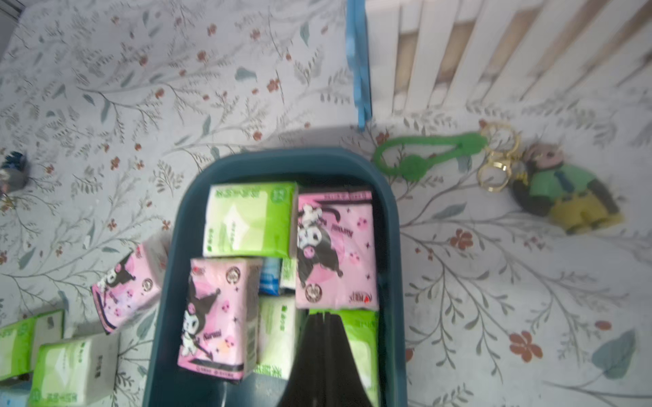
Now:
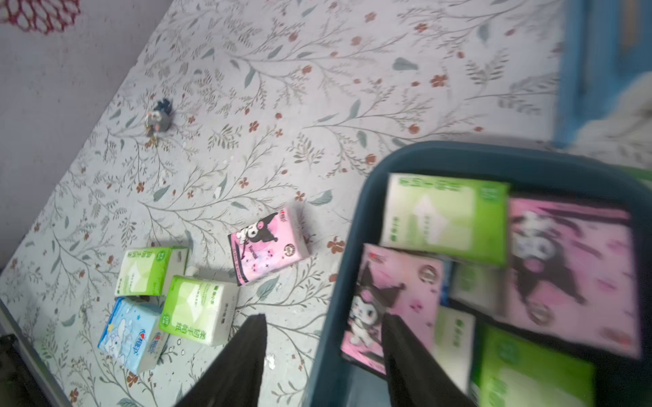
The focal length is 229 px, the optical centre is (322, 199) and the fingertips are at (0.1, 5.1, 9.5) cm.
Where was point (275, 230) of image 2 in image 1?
[132, 269]
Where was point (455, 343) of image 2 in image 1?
[281, 327]
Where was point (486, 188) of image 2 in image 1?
[277, 190]
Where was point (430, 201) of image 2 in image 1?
[237, 209]
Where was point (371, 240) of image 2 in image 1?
[196, 255]
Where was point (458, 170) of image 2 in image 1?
[262, 173]
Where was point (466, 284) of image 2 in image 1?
[286, 273]
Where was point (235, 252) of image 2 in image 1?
[98, 302]
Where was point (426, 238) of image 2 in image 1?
[232, 244]
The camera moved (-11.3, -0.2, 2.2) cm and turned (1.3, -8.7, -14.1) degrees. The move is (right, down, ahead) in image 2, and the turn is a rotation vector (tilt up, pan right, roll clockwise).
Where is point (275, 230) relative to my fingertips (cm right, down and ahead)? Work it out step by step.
In image 1: (132, 269)
Lens distortion: small
Corrected for the turn = (132, 269) rotated by (-1.3, 8.7, 14.1) degrees = (173, 227)
Disparity in x = 173 − 275 = -102 px
Pixels from centre = 173 − 322 = -149 px
Depth = (focal length × move right − pixels from centre × move ahead) / disparity = (229 × (-11.3) − (-149) × 2.2) / (-102) = (-2587.7 − (-327.8)) / (-102) = -2259.9 / (-102) = 22.2 cm
Right of the camera ≈ -4.6 cm
Down from the camera ≈ 2.8 cm
Offset = (right, down, depth) − fingertips = (-4.6, 2.8, 22.2) − (0.1, 5.1, 9.5) = (-4.7, -2.3, 12.7) cm
Would closing now pinch that exact spot? no
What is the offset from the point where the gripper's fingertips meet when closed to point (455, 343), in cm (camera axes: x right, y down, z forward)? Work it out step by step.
In image 1: (281, 327)
Lens distortion: small
Corrected for the turn = (281, 327) rotated by (-1.3, 8.7, 14.1) degrees = (286, 321)
Disparity in x = 286 − 455 = -169 px
Pixels from centre = 286 − 322 = -36 px
Depth = (focal length × move right − pixels from centre × move ahead) / disparity = (229 × (-11.3) − (-36) × 2.2) / (-169) = (-2587.7 − (-79.2)) / (-169) = -2508.5 / (-169) = 14.8 cm
Right of the camera ≈ 8.6 cm
Down from the camera ≈ 8.7 cm
Offset = (right, down, depth) − fingertips = (8.6, 8.7, 14.8) − (0.1, 5.1, 9.5) = (8.5, 3.6, 5.3) cm
Would closing now pinch that exact spot? no
